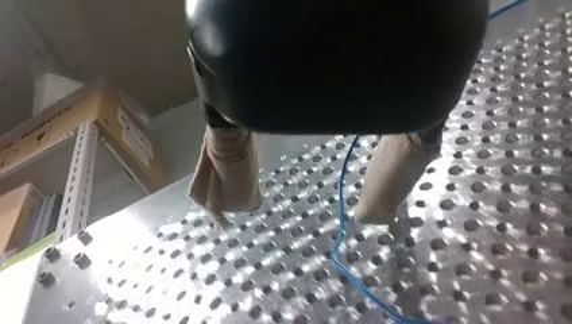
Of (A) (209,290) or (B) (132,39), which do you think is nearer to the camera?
(A) (209,290)

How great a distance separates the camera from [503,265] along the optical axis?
0.188 meters

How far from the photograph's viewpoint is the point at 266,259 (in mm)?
247

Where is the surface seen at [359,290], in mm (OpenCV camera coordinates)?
(35, 58, 206)

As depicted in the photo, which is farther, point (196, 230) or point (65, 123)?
point (65, 123)

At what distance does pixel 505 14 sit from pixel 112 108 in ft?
5.238

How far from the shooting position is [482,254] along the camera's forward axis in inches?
7.74

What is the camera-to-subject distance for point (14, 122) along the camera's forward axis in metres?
2.159

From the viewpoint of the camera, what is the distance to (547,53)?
0.301 m

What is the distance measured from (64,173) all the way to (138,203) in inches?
50.49

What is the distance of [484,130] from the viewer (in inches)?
10.29

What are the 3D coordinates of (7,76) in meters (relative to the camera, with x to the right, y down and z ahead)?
(-1.423, -0.495, 2.058)

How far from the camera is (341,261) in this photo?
0.737ft

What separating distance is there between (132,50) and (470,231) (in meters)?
2.346

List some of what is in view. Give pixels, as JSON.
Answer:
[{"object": "blue cable", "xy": [343, 223]}]

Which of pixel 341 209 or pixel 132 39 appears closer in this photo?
pixel 341 209

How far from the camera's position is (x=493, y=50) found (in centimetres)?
32.9

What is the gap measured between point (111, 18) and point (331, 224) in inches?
89.33
